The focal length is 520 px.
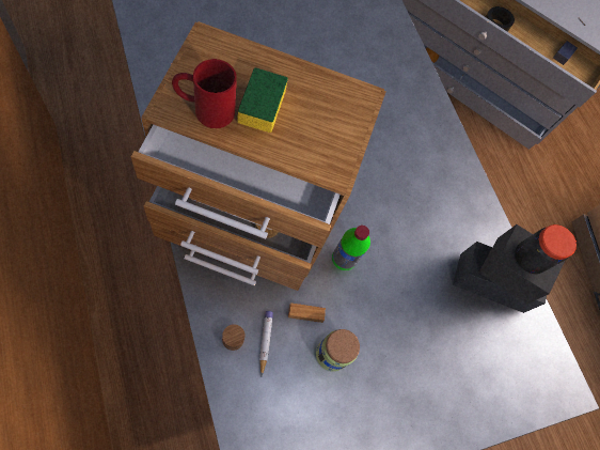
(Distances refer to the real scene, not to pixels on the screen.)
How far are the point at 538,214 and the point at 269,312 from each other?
1.55 metres

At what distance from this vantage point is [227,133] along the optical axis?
845mm

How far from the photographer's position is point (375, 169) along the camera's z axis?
4.518 feet

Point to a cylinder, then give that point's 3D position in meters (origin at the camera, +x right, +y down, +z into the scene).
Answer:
[233, 337], at (-0.145, 0.243, 1.102)

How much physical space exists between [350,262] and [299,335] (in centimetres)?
20.4

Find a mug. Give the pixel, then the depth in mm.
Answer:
(214, 81), 832 mm

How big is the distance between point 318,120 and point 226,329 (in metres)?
0.50

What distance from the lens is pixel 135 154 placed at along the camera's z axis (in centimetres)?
81.6

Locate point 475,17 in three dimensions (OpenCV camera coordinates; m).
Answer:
(0.641, -0.758, 1.949)

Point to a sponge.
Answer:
(262, 99)

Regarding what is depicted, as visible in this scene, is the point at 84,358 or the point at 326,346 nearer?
the point at 326,346

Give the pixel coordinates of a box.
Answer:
(512, 274)

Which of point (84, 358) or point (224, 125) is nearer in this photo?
point (224, 125)

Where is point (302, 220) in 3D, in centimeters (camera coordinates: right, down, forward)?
(0.4, -0.6, 81.3)

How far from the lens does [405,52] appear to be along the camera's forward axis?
1.55 metres

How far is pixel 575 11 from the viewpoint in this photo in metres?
1.99

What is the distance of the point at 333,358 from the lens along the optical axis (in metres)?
1.05

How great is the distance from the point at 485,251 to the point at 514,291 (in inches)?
4.30

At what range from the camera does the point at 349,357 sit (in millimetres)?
1051

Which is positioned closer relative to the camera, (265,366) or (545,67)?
(265,366)

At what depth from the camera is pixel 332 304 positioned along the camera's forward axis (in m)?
1.21
